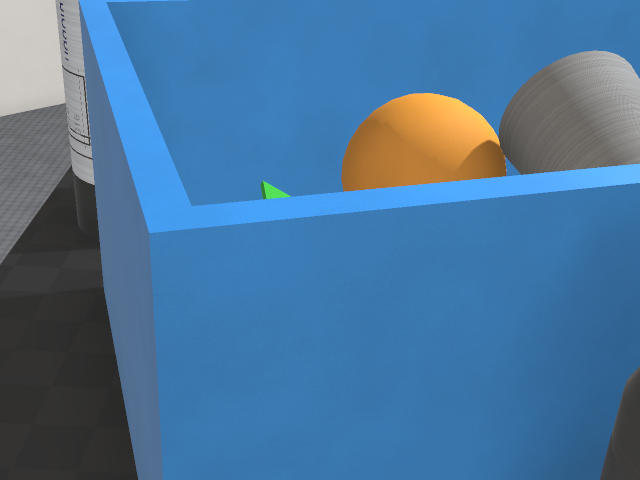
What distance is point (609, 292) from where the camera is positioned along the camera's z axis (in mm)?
262

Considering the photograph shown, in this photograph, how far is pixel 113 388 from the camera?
420 millimetres

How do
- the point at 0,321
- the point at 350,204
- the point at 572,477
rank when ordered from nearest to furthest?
the point at 350,204 → the point at 572,477 → the point at 0,321

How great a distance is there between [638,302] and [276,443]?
0.399ft

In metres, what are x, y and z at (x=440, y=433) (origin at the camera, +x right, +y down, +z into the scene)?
(0.038, 0.061, 0.268)

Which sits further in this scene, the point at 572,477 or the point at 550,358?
the point at 572,477

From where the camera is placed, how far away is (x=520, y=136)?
1.226ft

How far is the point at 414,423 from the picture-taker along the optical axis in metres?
0.262

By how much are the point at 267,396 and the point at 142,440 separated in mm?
93

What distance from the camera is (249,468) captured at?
0.250 meters

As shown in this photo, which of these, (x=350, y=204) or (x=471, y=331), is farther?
(x=471, y=331)

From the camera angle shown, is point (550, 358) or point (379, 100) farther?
point (379, 100)

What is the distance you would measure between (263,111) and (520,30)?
0.158 meters

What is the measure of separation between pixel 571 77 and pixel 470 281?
0.158 m

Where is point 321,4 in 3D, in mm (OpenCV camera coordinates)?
(1, -125, 449)

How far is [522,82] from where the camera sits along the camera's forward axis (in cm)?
50.9

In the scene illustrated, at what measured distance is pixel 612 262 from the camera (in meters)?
0.257

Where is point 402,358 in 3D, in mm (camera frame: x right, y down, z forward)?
(24, 35, 248)

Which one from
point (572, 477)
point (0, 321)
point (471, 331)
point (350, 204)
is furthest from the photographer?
point (0, 321)

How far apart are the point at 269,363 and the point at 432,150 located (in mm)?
171

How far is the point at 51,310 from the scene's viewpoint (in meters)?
0.480

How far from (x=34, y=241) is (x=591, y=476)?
0.384 meters

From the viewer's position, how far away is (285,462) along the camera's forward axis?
0.831 feet
